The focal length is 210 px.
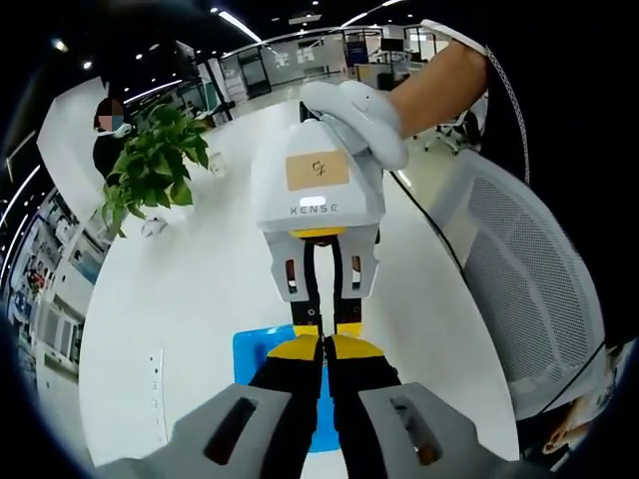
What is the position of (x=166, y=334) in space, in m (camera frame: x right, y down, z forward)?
(-0.321, 0.193, 0.309)

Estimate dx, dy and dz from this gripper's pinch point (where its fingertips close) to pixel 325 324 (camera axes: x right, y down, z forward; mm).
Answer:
(0, 65, 177)

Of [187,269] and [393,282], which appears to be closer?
[393,282]

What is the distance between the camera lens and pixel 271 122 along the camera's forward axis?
100.4 centimetres

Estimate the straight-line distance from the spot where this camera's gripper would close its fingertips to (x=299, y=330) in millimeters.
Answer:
54

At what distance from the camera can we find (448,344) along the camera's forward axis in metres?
0.23

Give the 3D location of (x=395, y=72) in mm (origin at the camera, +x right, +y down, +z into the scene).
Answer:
(1754, -4088, 3695)

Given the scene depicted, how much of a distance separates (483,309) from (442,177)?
1643 mm

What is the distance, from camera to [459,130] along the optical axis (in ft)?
5.87

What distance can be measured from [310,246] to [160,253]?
55.3cm

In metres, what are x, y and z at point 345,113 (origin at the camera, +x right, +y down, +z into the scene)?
(0.010, -0.055, 0.080)

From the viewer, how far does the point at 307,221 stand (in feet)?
0.28

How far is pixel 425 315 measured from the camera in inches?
10.54

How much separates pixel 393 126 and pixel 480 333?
12.24 inches

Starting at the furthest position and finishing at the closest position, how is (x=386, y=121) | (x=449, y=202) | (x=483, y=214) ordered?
(x=449, y=202)
(x=483, y=214)
(x=386, y=121)

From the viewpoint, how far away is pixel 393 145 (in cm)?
8.0

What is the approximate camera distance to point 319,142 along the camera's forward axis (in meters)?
0.08

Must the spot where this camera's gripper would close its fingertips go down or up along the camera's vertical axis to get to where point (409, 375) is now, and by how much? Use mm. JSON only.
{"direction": "down", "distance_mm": 120}

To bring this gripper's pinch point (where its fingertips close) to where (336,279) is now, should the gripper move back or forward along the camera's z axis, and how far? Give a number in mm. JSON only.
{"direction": "forward", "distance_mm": 51}

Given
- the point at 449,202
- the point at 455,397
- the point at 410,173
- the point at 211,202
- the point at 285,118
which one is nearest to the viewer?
the point at 455,397

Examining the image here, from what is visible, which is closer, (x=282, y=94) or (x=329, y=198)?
(x=329, y=198)

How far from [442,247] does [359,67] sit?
17.863ft

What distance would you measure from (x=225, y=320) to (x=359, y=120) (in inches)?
14.13

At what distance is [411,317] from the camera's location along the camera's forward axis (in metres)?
0.27

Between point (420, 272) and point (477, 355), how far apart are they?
0.547 ft

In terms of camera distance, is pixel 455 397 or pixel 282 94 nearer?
pixel 455 397

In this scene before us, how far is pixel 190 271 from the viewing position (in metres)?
0.41
